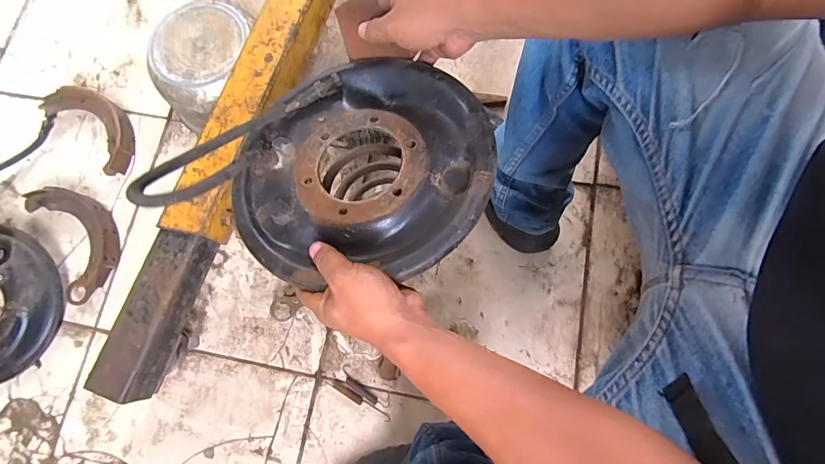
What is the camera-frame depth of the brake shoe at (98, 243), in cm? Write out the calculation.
Opposite edges: (35, 190), (85, 302)
True span across the line of sight ≈ 22.0 cm
Span in pixels = √((85 - 35)² + (302 - 190)²) = 123 px
Focal length ≈ 420 px
Distance from the camera = focal length × true span / span in pixels = 420 × 22.0 / 123 = 75.1 cm
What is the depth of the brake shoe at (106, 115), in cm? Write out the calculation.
Opposite edges: (48, 95), (126, 172)
True span across the line of sight ≈ 21.1 cm
Span in pixels = √((126 - 48)² + (172 - 95)²) = 110 px
Distance from the camera = focal length × true span / span in pixels = 420 × 21.1 / 110 = 80.6 cm
